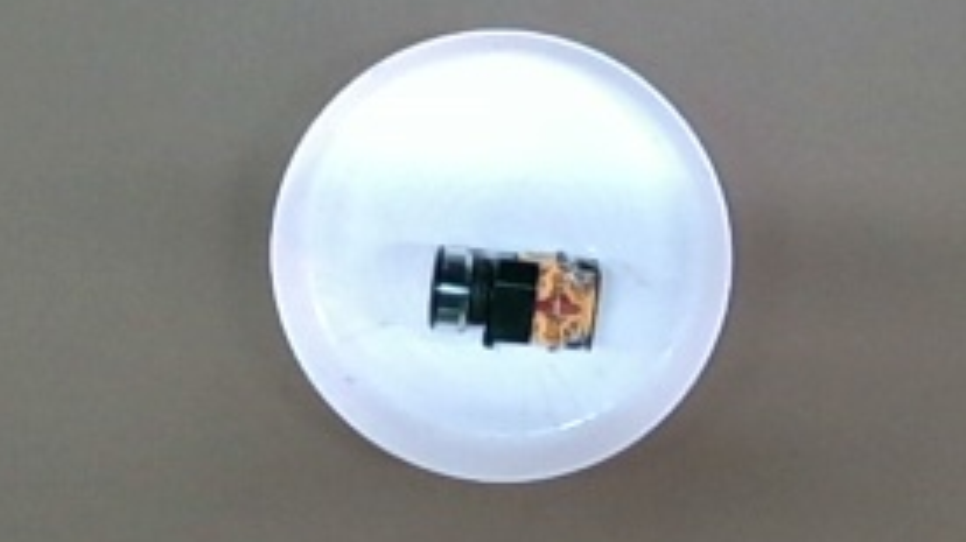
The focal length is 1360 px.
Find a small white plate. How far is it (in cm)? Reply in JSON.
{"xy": [484, 141], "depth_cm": 55.0}
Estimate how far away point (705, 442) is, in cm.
58.1
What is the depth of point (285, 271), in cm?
54.9
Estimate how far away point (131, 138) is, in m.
0.55
